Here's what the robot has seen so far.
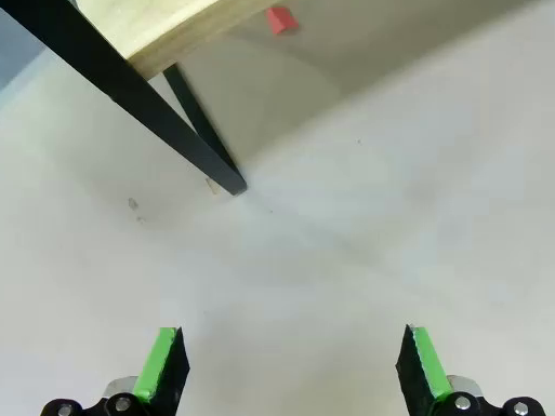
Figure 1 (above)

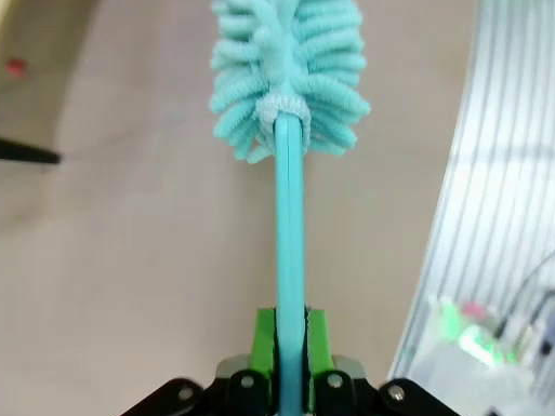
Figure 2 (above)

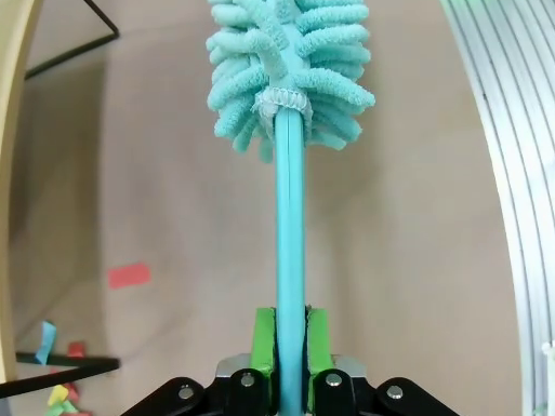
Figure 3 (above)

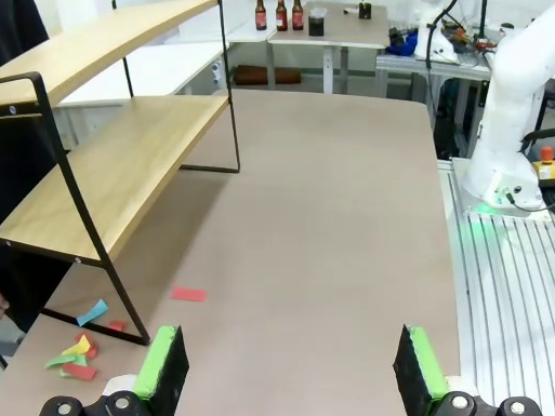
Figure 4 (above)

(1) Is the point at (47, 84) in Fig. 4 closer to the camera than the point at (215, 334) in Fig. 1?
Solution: no
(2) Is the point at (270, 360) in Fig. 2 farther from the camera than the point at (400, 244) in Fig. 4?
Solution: no
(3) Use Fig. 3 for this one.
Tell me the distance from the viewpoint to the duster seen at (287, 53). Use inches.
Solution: 5 inches
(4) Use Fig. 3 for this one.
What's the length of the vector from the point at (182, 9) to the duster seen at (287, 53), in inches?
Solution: 15 inches
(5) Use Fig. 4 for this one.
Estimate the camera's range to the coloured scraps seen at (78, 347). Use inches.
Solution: 18 inches
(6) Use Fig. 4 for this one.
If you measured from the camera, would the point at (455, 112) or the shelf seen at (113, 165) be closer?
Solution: the shelf seen at (113, 165)
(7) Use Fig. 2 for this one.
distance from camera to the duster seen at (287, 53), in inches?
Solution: 5 inches
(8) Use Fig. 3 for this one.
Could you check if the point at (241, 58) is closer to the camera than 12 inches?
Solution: yes
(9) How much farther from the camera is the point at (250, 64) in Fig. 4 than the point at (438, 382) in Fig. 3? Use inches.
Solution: 115 inches
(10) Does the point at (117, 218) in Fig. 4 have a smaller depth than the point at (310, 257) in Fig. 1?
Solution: no
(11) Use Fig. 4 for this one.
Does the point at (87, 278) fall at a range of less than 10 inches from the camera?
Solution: no
